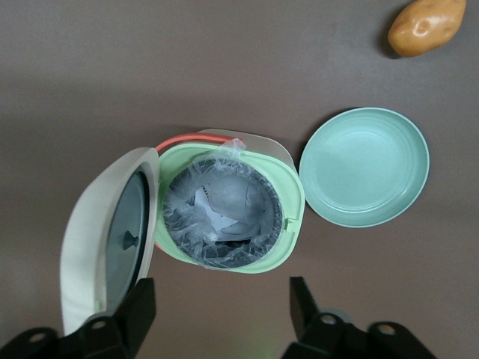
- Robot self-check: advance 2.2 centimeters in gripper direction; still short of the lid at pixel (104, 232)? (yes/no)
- yes
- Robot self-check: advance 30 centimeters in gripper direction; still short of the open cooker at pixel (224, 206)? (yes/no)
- no
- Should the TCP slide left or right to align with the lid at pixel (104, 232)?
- left
